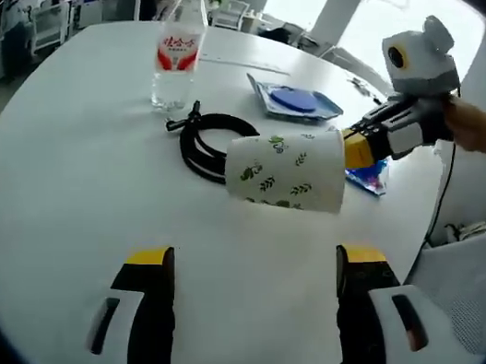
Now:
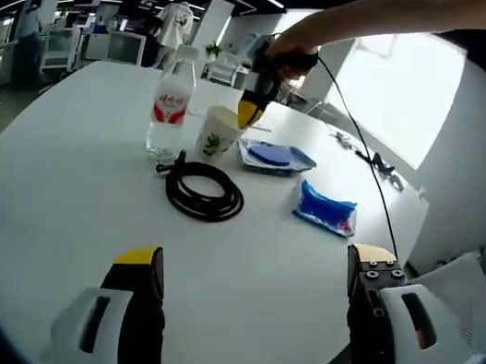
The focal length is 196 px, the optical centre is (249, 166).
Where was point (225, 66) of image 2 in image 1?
[230, 12]
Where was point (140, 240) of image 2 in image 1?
[156, 219]
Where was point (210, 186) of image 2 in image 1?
[232, 141]
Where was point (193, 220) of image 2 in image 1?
[213, 185]
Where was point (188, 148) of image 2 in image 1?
[203, 98]
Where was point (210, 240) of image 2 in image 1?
[239, 208]
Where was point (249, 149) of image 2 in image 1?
[271, 95]
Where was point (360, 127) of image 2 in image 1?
[374, 74]
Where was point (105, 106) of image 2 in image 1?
[102, 66]
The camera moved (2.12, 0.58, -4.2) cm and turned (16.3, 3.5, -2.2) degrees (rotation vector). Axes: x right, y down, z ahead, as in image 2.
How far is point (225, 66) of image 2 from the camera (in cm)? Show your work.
Same point in image 1: (230, 12)
Lens distortion: too large to triangulate
Estimated depth ≈ 300.8 cm
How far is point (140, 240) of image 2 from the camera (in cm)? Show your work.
Same point in image 1: (156, 219)
Lens distortion: too large to triangulate
Estimated depth ≈ 16.7 cm
